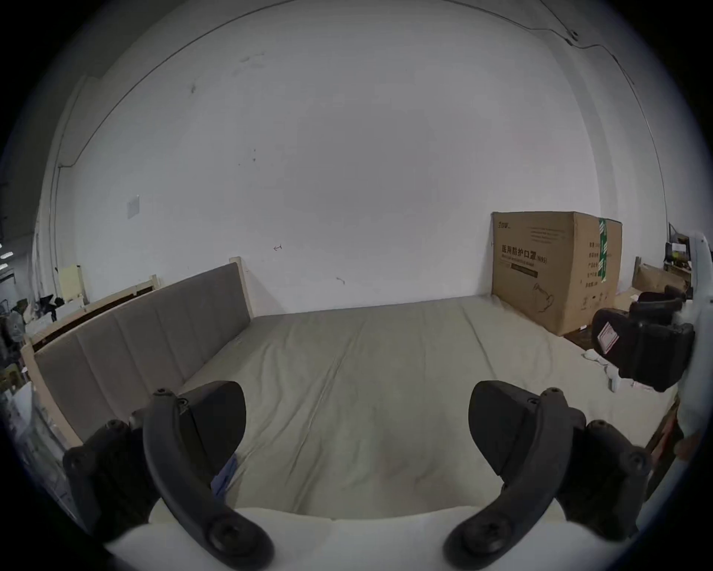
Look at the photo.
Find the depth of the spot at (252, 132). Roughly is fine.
92 cm

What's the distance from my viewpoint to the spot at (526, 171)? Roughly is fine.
91 cm

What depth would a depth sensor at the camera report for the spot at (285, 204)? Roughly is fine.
105 cm

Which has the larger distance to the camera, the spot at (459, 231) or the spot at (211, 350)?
the spot at (459, 231)

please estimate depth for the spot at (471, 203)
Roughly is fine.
102 cm

